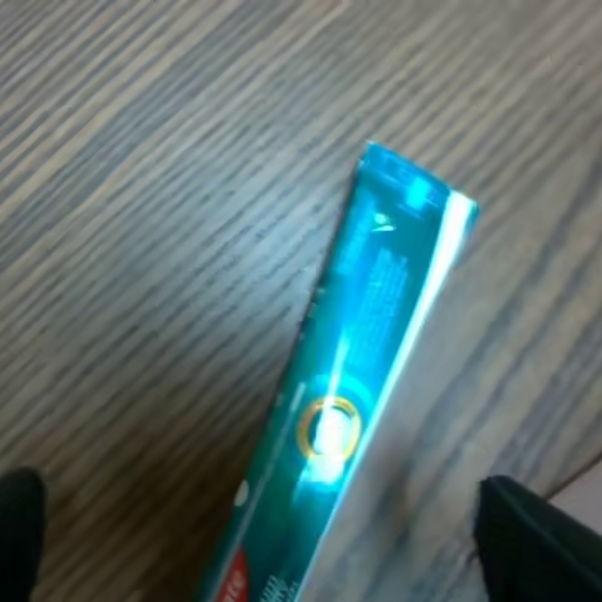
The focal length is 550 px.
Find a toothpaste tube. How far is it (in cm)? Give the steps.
Position in the image: (408, 216)
Edges: (285, 371), (382, 407)
Apparent span = √((382 - 285)² + (407 - 371)²) = 103 px
True span ≈ 2.4 cm
Depth = focal length · true span / apparent span = 550 · 2.4 / 103 = 12.8 cm
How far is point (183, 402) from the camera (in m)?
0.136
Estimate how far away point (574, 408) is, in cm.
14.1
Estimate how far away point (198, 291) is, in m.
0.139
